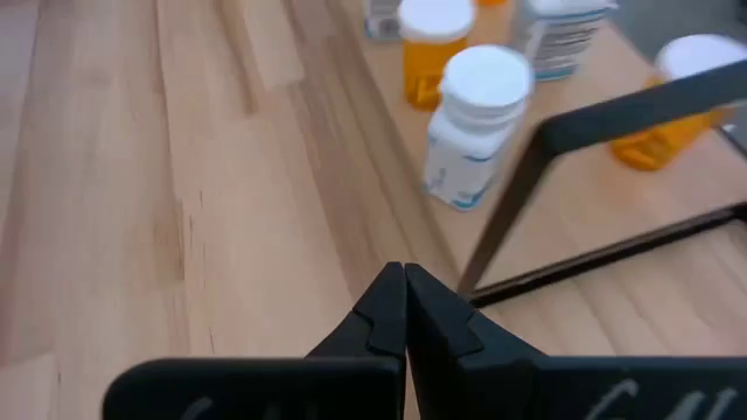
Operator: Give an estimate of the overall length of the white bottle at column 488, row 81. No need to be exact.
Robot: 89 millimetres.
Operator: Jaw opening for the white bottle at column 488, row 81? No need to be exact.
Robot: 37 millimetres.
Operator: the depth at the orange bottle at column 437, row 21? No need to be exact.
Robot: 220 millimetres.
Operator: how far away is the white bottle at column 488, row 81 from the orange bottle at column 437, row 21
No need to be exact.
Robot: 73 millimetres.
Operator: Please tell me the depth of the white bottle at column 488, row 81 as seen from the camera. No need to be exact.
Robot: 171 millimetres.
